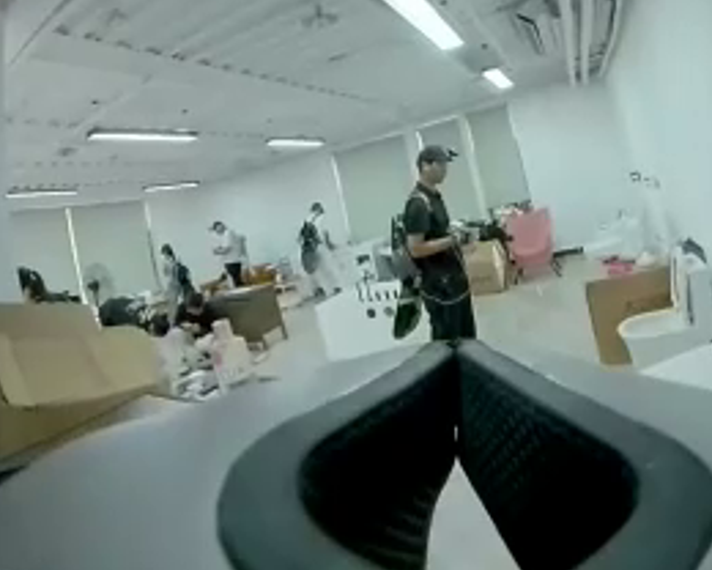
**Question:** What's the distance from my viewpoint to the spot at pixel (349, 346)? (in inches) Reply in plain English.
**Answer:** In this image, the depth of the spot at pixel (349, 346) is roughly 174.0 inches.

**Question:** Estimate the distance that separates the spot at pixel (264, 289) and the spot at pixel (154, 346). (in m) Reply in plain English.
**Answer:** The distance separating the spot at pixel (264, 289) and the spot at pixel (154, 346) is roughly 4.030 meters.

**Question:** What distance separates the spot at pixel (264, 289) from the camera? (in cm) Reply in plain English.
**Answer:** The range from the camera to the spot at pixel (264, 289) is 552.7 centimeters.

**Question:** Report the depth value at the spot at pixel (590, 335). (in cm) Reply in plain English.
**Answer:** The z-distance from the camera to the spot at pixel (590, 335) is 311.7 centimeters.

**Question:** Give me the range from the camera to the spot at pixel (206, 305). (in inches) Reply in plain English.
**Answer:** The spot at pixel (206, 305) lies at roughly 209.9 inches from the camera.

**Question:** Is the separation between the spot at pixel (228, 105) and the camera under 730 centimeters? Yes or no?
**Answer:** Yes

